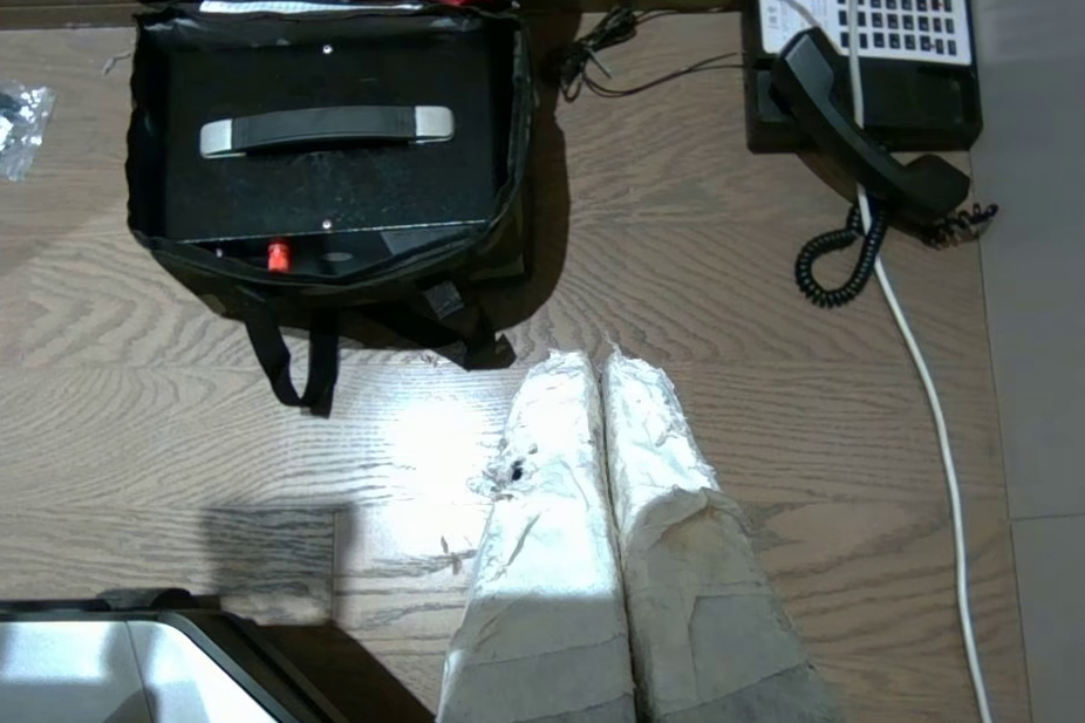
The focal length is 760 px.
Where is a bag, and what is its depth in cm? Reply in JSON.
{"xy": [322, 230], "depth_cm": 58.4}
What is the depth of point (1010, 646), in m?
0.662
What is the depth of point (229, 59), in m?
0.603
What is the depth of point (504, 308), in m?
0.723
